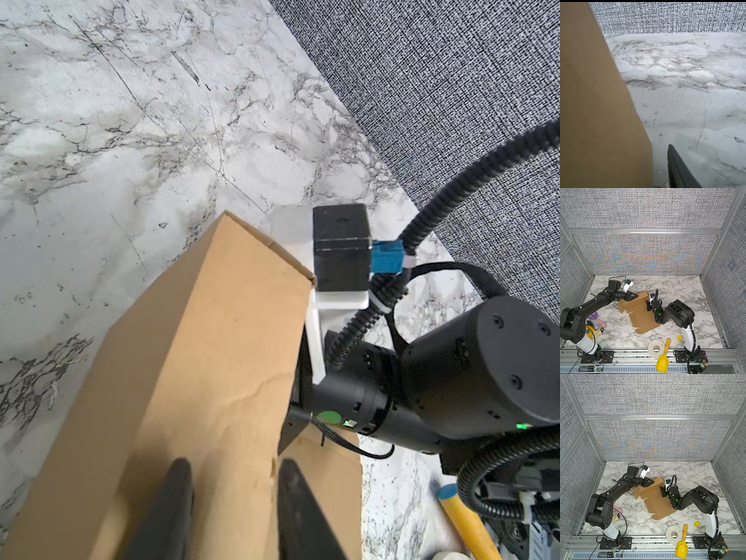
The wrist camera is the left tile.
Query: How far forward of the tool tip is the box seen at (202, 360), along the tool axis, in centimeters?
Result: 2.7 cm
